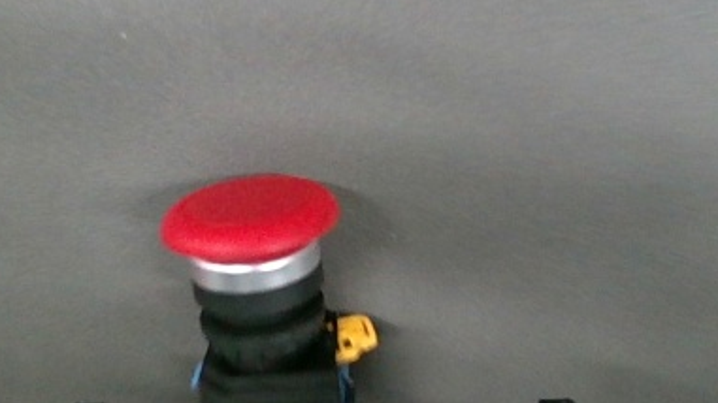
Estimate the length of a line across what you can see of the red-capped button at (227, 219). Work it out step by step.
Physical size ≈ 3.6 cm
Opposite edges: (164, 219), (336, 219)
Size in pixels = 336 - 164 = 172 px
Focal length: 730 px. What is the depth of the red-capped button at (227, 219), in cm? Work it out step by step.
Distance from the camera = focal length · physical size / size in pixels = 730 · 3.6 / 172 = 15.3 cm
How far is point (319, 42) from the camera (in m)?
0.168
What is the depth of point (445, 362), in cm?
18.9
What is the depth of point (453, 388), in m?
0.191
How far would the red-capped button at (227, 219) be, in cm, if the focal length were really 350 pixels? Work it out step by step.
Distance from the camera = focal length · physical size / size in pixels = 350 · 3.6 / 172 = 7.3 cm
